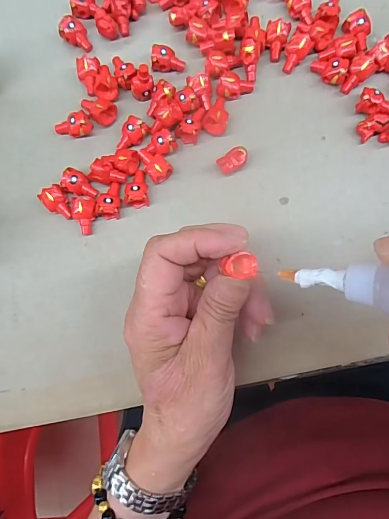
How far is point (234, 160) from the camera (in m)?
0.251
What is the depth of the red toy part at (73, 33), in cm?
27.4
